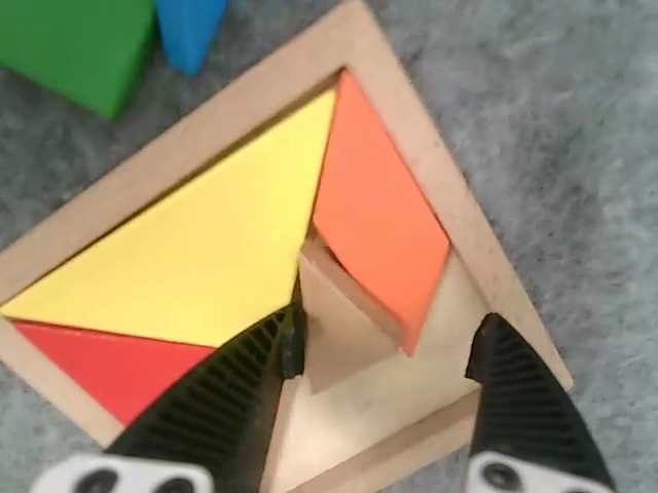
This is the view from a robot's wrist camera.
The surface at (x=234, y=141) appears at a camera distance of 10.1 centimetres.
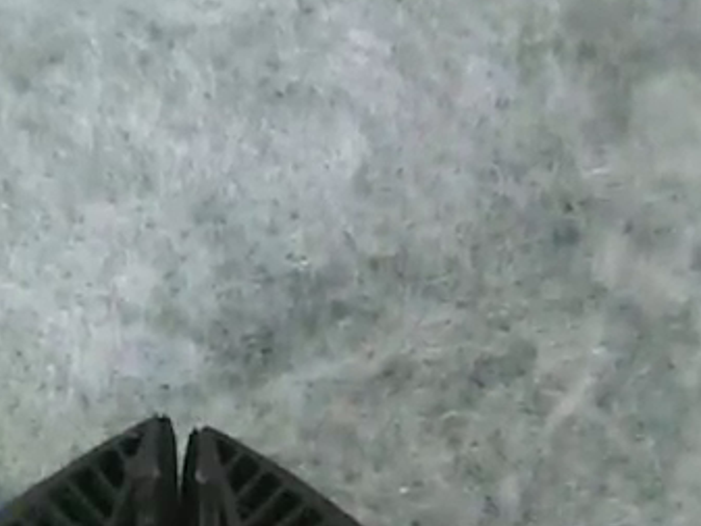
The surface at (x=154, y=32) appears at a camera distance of 14.2 centimetres.
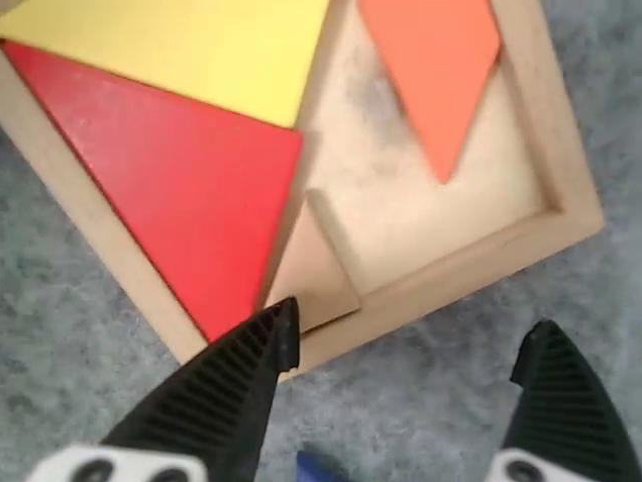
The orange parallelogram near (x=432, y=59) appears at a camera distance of 10.6 centimetres.
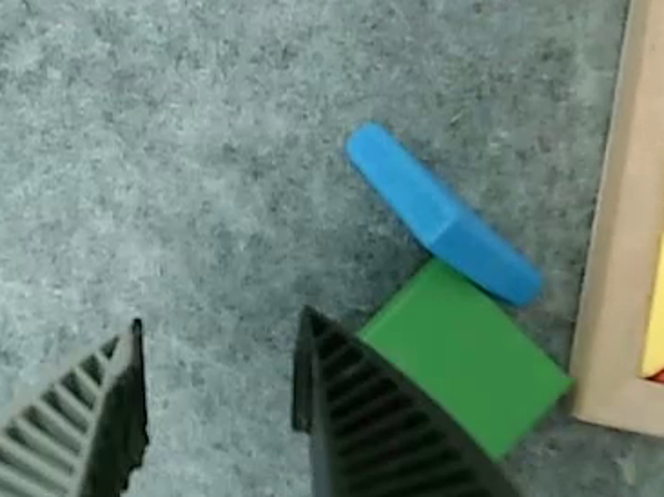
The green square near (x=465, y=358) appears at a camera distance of 16.2 centimetres.
